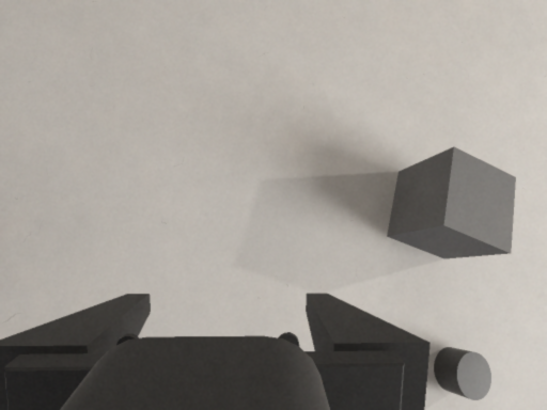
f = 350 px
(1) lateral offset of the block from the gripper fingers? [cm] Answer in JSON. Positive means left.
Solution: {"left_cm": -11.9}
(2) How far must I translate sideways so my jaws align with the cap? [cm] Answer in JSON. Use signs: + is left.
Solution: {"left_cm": -13.2}
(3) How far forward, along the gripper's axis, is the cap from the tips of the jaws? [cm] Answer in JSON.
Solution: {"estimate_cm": 6.3}
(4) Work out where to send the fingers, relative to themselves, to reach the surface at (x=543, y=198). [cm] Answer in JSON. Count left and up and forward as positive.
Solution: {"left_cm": -24.8, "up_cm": 1.8, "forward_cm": 15.7}
